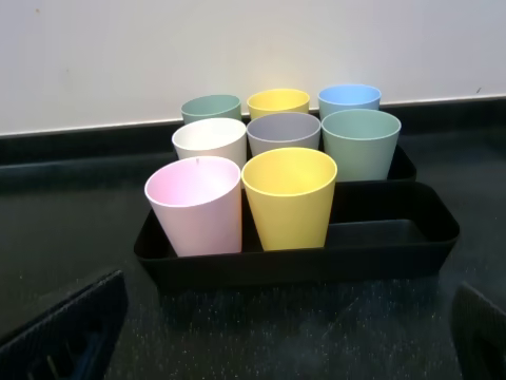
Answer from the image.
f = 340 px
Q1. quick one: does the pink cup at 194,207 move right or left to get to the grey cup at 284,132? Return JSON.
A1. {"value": "right"}

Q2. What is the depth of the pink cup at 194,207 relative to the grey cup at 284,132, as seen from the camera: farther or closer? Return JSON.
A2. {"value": "closer"}

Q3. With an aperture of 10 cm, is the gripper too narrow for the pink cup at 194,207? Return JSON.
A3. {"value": false}

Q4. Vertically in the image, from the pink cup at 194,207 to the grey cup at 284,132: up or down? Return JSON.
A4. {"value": "up"}

